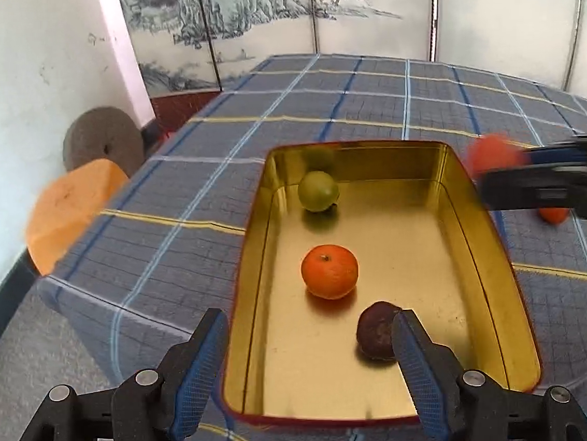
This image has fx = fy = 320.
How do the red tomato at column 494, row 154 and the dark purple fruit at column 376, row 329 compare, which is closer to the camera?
the red tomato

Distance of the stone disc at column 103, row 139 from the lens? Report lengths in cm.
about 129.1 cm

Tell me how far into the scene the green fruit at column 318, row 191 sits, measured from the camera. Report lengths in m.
about 0.279 m

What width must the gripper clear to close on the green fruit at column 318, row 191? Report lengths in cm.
about 3.8 cm

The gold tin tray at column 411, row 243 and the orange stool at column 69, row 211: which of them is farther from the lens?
the orange stool

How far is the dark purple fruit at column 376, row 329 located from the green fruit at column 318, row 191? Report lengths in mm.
about 136 mm

